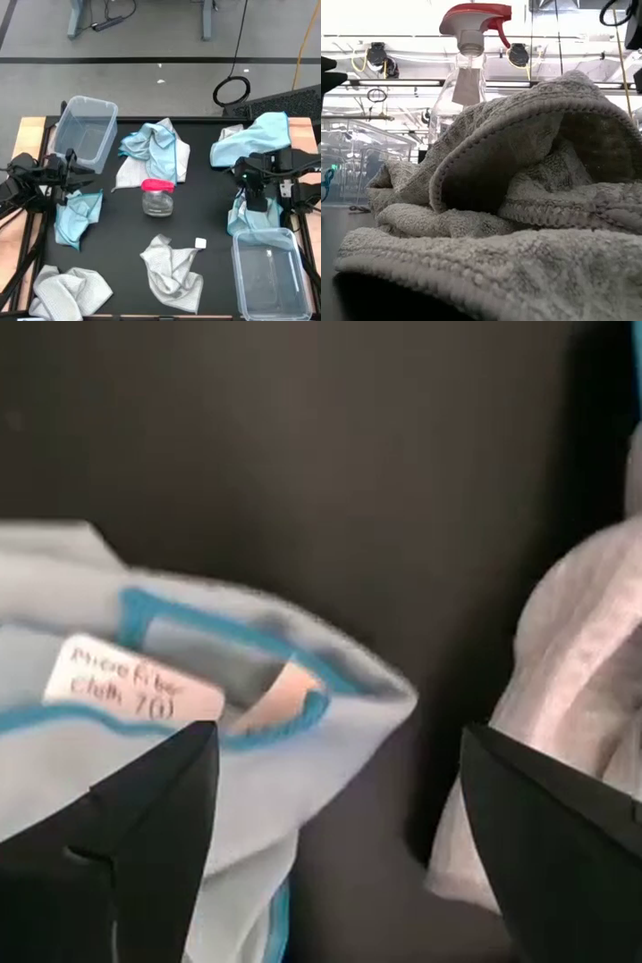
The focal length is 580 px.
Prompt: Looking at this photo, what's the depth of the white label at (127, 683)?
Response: 6.2 in

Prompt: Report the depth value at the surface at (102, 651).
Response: 6.1 in

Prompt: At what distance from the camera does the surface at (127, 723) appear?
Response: 6.3 in

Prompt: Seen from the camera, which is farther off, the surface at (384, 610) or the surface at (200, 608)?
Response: The surface at (384, 610)

